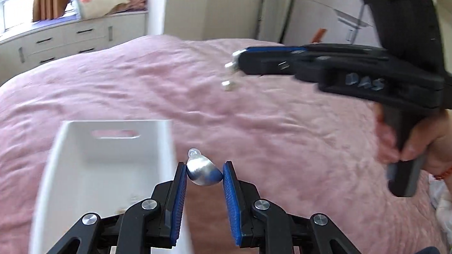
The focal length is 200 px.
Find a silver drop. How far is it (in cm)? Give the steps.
Pixel: (202, 173)
Opposite edges: (190, 179), (210, 160)
Size in the image = √((210 - 190)² + (179 - 160)²) = 28 px
Physical size ≈ 1.7 cm
Depth = focal length · physical size / size in the image = 200 · 1.7 / 28 = 12.1 cm
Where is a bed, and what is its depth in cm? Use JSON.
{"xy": [136, 91], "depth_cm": 51.3}
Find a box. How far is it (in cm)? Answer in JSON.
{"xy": [50, 177], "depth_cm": 18.9}
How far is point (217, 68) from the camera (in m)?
0.58
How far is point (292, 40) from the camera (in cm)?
225.3
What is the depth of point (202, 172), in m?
0.11
